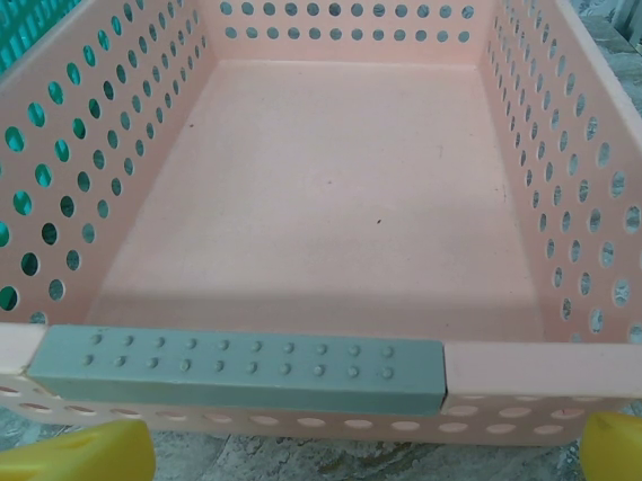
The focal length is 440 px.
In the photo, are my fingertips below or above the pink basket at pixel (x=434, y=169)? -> Below
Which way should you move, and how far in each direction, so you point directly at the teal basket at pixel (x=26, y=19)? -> Left by 5.7 in and up by 3.5 in
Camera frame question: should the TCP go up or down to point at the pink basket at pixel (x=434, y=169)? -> Up
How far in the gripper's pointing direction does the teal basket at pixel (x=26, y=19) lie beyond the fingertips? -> 5.8 in
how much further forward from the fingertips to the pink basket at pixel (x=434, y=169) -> 6.8 in
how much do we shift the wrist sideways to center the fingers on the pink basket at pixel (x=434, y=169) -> Right by 1.6 in
